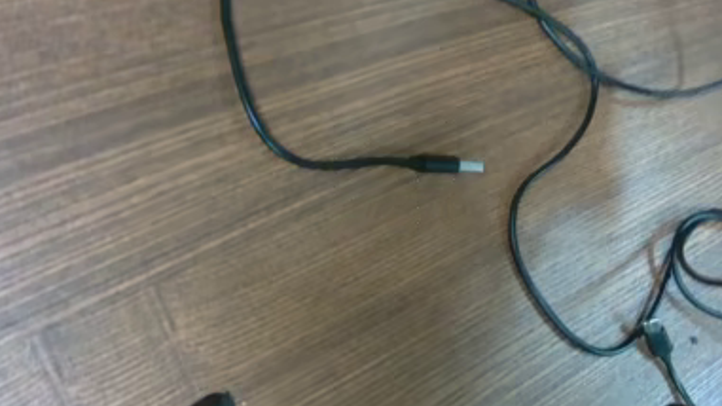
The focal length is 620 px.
### Which one's nearer, the spot at (717, 296) or the spot at (258, 19)?
spot at (258, 19)

### Estimate the camera's range to the spot at (402, 365). (Unit: m) Digits only.
0.251

### How far is the spot at (717, 296) from the spot at (614, 378) (m)? Digits only.
0.089

### Farther one, the spot at (614, 378) or the spot at (239, 365)?
spot at (614, 378)

### Tell me the distance from the viewpoint to the spot at (444, 384). (Unit: m) Digits only.
0.256

### Give me the range from the camera to the spot at (671, 198). (Unit: m) Digits only.
0.319

